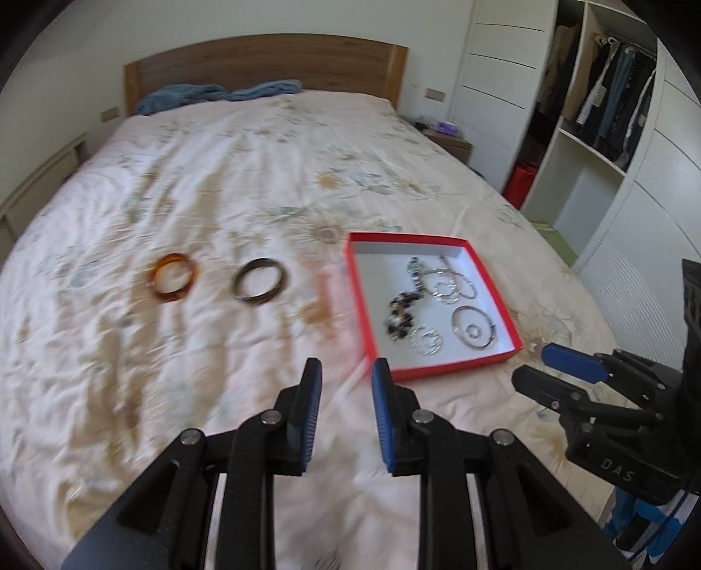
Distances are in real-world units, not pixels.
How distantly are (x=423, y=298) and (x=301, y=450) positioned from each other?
1.045ft

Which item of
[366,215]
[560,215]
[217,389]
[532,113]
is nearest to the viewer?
[217,389]

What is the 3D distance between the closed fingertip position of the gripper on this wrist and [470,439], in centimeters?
7.5

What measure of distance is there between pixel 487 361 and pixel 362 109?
51.89 inches

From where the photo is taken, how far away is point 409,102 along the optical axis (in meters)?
1.569

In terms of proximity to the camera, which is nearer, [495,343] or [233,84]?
[495,343]

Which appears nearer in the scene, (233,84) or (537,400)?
(537,400)

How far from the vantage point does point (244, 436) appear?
0.067 m

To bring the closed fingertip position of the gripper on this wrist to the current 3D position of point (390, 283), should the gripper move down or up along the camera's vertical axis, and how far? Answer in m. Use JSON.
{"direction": "up", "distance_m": 0.052}

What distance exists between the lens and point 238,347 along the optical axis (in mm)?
288

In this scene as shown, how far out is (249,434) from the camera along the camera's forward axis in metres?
0.067

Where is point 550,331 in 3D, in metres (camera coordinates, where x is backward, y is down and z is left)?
(-0.344, 0.058, -0.331)

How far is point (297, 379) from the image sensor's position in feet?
0.889

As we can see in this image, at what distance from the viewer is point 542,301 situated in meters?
0.382

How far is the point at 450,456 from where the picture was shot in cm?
5.9

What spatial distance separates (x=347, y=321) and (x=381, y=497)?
206 millimetres

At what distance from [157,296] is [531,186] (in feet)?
6.173

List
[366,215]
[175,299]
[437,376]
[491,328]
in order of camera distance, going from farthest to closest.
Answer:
[366,215], [491,328], [175,299], [437,376]

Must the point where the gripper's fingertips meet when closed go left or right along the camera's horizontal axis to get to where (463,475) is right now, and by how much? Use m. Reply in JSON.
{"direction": "right", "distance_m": 0.029}

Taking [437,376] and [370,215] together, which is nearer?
[437,376]

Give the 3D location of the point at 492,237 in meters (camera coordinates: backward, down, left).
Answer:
(-0.476, -0.116, -0.292)

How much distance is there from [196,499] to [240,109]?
133.9cm

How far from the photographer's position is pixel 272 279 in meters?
0.353

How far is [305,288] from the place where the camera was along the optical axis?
34.3 centimetres

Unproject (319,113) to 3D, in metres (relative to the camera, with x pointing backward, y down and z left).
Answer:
(-1.030, -0.836, 0.128)

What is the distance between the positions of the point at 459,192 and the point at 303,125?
2.150 ft

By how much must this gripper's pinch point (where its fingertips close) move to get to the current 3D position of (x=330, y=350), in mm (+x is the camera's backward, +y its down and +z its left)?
(-168, 27, 19)
